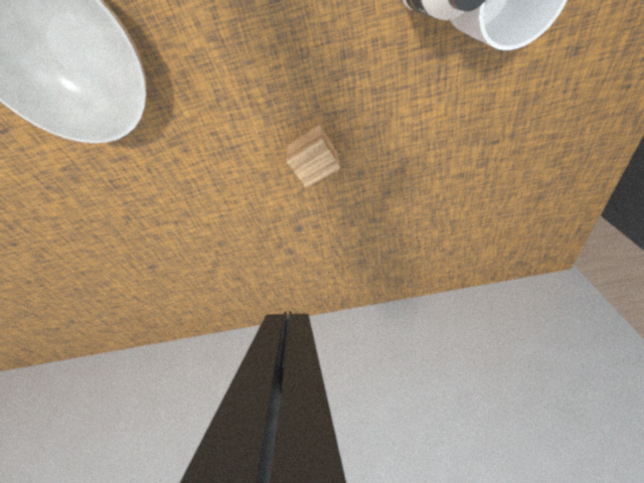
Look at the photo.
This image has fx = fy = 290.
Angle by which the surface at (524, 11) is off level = 88°
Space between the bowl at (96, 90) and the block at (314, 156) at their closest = 16.8 centimeters
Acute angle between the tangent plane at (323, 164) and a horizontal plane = 0°
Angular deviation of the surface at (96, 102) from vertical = 51°
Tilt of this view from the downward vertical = 43°
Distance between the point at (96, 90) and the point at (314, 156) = 27.7 centimeters
